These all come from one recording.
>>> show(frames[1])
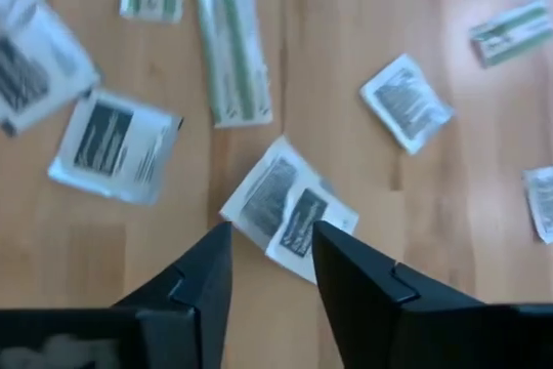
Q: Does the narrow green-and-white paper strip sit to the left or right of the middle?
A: Right.
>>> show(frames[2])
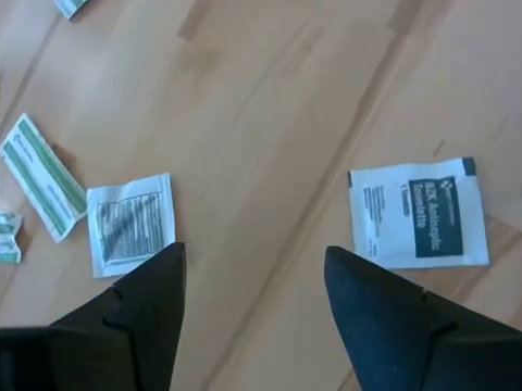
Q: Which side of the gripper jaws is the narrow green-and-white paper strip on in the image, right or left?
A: Left.
